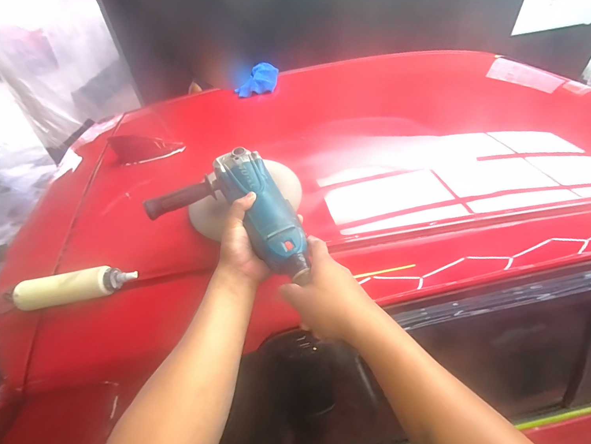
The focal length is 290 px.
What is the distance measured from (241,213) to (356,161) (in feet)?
1.541

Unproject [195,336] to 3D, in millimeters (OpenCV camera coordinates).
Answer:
(-121, 138, 360)

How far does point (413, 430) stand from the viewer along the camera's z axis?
0.761ft

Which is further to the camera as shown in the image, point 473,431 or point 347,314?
point 347,314

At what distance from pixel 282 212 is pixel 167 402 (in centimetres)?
25.9

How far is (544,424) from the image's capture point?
74.6 cm

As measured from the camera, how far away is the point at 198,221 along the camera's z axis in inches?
23.59

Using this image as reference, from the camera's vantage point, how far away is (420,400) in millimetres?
231

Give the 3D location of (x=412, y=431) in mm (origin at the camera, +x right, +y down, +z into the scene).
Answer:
(93, 165, 233)

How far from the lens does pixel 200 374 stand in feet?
1.076

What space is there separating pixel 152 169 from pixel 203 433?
62.6 centimetres

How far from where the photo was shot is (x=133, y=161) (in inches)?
31.88

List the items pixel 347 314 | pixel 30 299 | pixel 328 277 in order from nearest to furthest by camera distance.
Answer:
pixel 347 314, pixel 328 277, pixel 30 299

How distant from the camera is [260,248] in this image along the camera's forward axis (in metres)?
0.432

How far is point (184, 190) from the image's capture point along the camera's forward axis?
52.1 cm

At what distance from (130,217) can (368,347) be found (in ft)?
1.920

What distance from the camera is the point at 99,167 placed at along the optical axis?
81.8 cm

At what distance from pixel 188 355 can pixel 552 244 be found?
970 millimetres

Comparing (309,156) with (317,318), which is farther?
(309,156)

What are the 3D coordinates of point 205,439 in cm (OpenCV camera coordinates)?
(-9.2, 22.2, 30.4)

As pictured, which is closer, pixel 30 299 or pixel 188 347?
pixel 188 347

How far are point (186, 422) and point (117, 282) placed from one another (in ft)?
1.089

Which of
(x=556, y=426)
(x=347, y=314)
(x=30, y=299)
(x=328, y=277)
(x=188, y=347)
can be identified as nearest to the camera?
(x=347, y=314)
